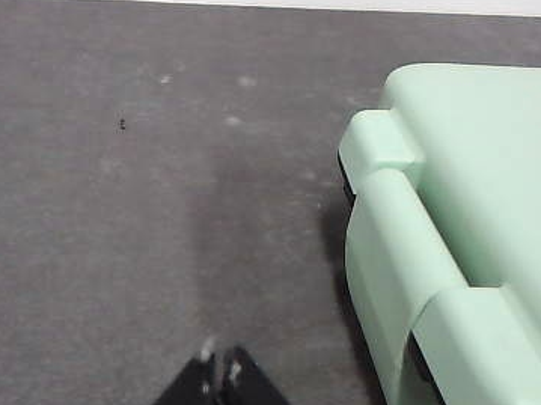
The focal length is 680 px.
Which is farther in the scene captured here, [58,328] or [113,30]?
[113,30]

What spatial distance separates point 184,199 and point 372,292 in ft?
0.492

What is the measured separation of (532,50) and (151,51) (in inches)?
13.86

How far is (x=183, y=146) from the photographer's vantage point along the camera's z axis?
431mm

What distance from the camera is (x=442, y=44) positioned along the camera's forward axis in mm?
646

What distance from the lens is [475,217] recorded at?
0.793ft

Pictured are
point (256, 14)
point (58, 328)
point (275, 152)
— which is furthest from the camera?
point (256, 14)

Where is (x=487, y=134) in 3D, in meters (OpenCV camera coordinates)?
(0.087, -0.027, 0.284)

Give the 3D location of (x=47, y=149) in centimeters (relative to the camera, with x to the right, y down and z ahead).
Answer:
(-13.6, -3.2, 40.8)

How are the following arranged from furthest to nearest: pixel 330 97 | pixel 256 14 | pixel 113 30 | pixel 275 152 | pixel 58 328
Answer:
pixel 256 14
pixel 113 30
pixel 330 97
pixel 275 152
pixel 58 328

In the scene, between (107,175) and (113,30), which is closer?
(107,175)

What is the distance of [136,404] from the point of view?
25.6 cm

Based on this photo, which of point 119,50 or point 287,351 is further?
point 119,50

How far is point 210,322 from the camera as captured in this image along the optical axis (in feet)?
0.978

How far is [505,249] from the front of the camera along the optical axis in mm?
223

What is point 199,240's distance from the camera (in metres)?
0.349

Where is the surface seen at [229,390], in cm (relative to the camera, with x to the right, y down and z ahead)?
(-0.6, 2.9, 10.4)

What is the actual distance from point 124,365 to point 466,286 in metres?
0.136

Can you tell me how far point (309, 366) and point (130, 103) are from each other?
10.39 inches

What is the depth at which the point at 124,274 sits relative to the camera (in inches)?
12.55

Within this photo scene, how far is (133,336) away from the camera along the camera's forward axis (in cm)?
28.6

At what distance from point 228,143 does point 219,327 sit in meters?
0.171

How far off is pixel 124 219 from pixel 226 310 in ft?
0.285
